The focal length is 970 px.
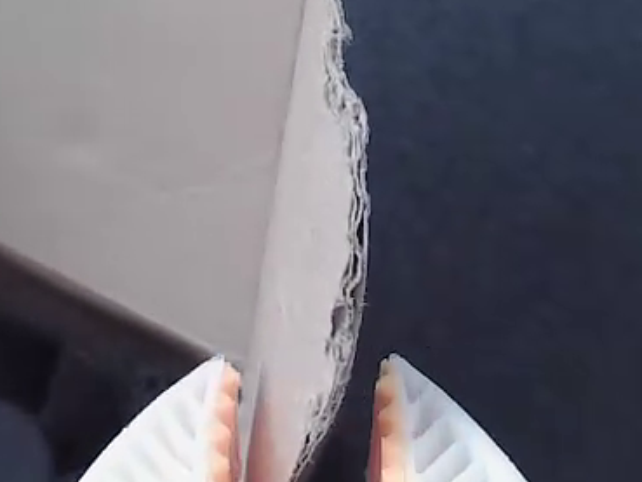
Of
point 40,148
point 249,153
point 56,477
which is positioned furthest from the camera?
point 56,477

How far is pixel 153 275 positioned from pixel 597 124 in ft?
0.53

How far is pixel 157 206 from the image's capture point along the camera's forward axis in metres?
0.19

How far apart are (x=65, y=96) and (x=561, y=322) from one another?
163 mm

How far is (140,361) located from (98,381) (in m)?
0.01

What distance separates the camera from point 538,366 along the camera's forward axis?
0.908 ft

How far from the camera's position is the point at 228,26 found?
0.542ft

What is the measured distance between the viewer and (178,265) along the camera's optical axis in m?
0.20

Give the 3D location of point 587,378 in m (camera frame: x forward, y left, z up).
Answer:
(0.273, -0.079, -0.041)

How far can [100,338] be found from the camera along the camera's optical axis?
0.28 meters

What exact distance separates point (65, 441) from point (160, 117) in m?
0.12

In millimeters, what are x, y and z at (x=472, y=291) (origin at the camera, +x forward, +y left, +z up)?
(287, -46, -15)

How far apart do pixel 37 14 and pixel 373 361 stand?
0.15 metres

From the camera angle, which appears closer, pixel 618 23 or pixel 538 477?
pixel 538 477

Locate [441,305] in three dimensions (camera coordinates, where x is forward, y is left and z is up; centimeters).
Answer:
(28.7, -3.6, -1.9)

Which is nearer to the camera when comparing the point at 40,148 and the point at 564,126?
the point at 40,148

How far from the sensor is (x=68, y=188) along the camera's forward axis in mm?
202

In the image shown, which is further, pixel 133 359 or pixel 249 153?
pixel 133 359

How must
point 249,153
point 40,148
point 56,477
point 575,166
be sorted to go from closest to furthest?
point 249,153, point 40,148, point 56,477, point 575,166

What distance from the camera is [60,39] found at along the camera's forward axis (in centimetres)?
18.3

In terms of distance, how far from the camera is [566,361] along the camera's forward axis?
10.85 inches

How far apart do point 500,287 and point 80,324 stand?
126mm

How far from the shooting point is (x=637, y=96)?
0.30m
